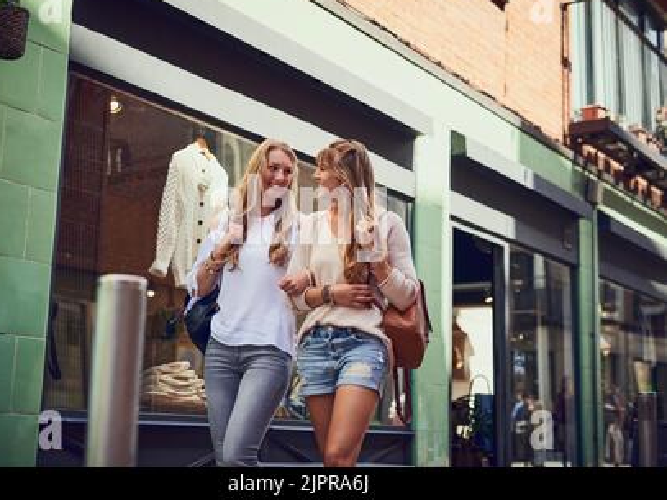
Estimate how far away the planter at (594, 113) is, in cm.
1194.5
